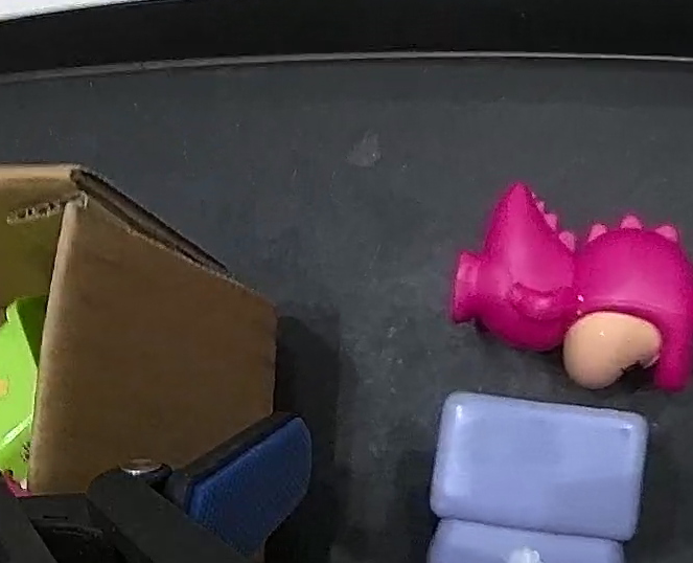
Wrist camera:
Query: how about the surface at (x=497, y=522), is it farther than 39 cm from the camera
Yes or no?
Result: No
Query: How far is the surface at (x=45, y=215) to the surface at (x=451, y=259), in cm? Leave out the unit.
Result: 11.5
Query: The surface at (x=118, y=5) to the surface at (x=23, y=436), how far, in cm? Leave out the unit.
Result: 13.8
